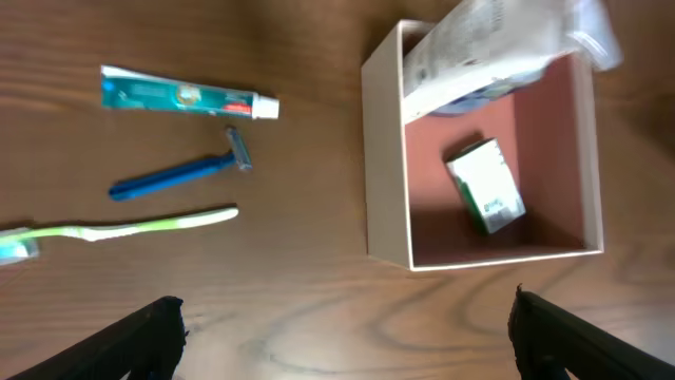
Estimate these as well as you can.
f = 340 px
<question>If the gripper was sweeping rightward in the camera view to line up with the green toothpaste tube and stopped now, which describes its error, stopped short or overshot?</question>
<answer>Overshot.</answer>
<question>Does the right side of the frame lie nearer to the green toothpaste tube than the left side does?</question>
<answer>No.</answer>
